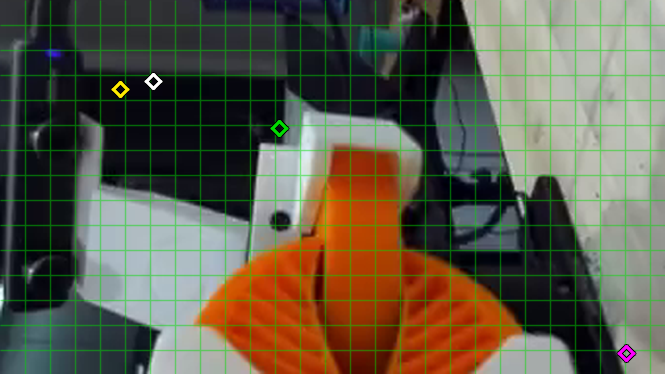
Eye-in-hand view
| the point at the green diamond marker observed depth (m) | 3.9 |
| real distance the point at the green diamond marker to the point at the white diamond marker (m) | 0.7 |
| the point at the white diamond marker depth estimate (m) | 3.9 |
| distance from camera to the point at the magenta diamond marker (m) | 0.4 |
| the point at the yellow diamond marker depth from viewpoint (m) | 3.8 |
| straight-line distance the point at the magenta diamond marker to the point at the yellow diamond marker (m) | 3.7 |
